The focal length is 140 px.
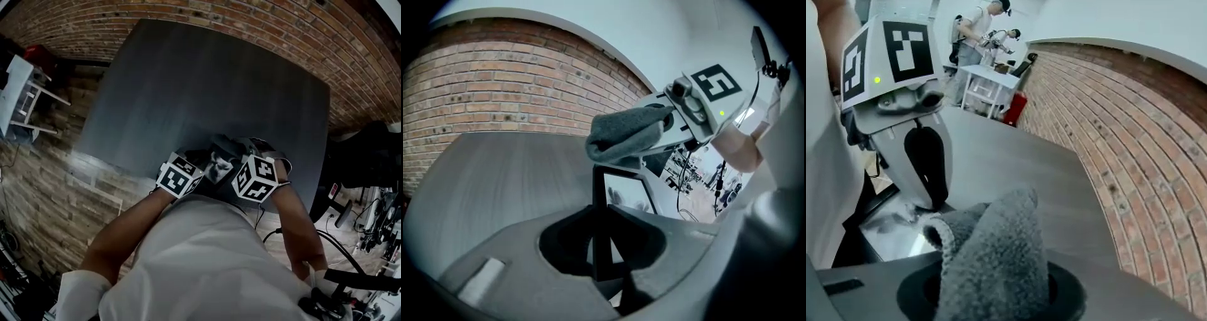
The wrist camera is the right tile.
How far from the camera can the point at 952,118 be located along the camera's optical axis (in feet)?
1.886

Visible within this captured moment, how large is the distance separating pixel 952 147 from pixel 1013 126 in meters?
1.980

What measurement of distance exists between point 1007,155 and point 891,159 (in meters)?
0.451

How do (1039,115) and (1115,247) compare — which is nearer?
(1115,247)

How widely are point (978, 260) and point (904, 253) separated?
0.111 m

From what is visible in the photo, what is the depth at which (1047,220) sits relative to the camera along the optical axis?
0.397 meters

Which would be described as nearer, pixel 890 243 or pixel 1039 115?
pixel 890 243

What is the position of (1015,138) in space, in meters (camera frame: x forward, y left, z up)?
(0.656, -0.041, 0.106)

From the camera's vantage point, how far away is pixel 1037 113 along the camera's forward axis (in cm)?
161.9

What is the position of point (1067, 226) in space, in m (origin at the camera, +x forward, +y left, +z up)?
(0.411, -0.207, -0.217)

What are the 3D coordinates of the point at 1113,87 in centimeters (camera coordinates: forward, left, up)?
(67.1, -62.9, 44.1)

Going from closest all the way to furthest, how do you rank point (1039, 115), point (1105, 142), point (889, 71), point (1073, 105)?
point (889, 71), point (1105, 142), point (1073, 105), point (1039, 115)

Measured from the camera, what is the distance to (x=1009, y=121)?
230.9 cm

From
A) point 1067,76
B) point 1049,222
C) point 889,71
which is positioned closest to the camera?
point 889,71

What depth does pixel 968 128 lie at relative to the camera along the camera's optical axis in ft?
1.868

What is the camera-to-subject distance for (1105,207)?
1.801ft

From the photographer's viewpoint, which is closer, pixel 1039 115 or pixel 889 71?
pixel 889 71

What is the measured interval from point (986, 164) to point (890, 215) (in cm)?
35.0

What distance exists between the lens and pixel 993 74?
160.7 cm

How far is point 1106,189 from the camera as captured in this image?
0.578m

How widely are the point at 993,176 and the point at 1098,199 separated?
0.529 m

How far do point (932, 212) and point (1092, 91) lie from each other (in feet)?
3.644

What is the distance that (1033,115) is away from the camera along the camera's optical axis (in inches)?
66.80
